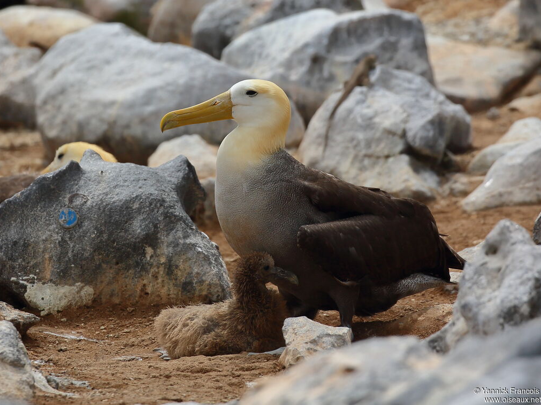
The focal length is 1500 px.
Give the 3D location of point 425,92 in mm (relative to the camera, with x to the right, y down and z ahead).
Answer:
(2368, -1692, 22921)

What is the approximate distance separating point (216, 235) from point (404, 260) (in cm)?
653

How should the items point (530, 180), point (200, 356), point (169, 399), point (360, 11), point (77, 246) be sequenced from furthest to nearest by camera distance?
point (360, 11) → point (530, 180) → point (77, 246) → point (200, 356) → point (169, 399)

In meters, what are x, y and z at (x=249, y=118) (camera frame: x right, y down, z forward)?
(-0.16, -0.63, 11.20)

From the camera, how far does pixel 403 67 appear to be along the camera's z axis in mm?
27015

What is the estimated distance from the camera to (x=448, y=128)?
2219cm

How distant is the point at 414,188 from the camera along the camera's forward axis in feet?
64.5

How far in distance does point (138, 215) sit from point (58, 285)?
2.89ft

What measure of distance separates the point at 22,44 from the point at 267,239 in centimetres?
2783

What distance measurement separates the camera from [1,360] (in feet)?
25.2

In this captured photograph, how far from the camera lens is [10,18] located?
1526 inches

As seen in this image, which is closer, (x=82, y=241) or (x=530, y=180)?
(x=82, y=241)

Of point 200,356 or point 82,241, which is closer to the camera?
point 200,356

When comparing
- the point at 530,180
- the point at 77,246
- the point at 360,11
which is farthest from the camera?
the point at 360,11

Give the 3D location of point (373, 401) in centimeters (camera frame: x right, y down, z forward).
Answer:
(31, 61, 455)

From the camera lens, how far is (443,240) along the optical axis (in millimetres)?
12039

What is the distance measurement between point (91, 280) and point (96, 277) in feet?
0.16

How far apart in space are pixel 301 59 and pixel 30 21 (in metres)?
14.0

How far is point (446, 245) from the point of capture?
11929 millimetres

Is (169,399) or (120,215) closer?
(169,399)

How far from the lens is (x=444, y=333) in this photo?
22.7ft

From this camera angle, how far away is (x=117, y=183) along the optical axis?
41.3 ft

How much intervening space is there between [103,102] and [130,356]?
509 inches
